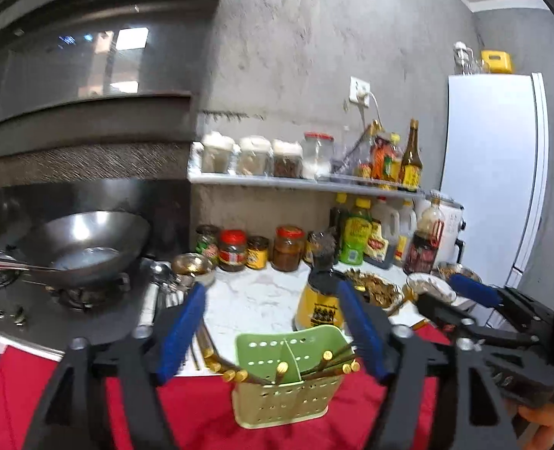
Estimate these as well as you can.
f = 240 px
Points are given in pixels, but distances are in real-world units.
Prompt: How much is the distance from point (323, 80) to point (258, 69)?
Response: 212 millimeters

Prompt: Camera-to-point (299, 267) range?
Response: 756 millimeters

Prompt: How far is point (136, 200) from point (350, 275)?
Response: 657 millimeters

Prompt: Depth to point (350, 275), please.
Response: 647 millimeters

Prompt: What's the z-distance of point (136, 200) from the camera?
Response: 590 millimeters

